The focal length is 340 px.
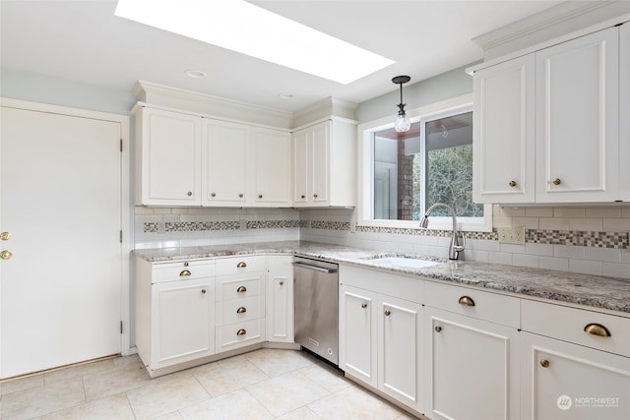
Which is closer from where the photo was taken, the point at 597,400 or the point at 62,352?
the point at 597,400

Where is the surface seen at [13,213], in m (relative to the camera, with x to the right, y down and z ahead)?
(-2.26, 0.03, 2.55)

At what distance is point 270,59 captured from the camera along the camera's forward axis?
95.2 inches

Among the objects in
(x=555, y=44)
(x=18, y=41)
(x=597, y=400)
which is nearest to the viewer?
(x=597, y=400)

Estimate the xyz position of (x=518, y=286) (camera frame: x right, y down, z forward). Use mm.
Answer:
(947, 358, 1588)

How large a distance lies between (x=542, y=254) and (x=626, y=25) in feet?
4.03

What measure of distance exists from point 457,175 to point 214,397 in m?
2.39

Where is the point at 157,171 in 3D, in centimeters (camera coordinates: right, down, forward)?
(-131, -32, 284)

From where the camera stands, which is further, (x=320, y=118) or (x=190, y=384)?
(x=320, y=118)

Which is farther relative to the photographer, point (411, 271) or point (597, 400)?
point (411, 271)

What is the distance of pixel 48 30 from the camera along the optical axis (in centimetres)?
202

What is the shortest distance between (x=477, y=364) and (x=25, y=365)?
3.18m

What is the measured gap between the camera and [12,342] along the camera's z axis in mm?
2549

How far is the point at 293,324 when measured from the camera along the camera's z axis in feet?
10.0

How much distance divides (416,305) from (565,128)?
3.98 ft

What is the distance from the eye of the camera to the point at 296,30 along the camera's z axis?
235 centimetres

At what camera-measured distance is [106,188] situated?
291 cm

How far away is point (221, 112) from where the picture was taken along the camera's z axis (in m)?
3.28

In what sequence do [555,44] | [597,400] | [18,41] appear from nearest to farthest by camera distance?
[597,400] → [555,44] → [18,41]

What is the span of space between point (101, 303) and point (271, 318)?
1436 mm

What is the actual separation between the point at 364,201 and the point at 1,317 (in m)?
3.05

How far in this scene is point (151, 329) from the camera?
2.54 metres

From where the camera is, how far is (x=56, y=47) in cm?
222
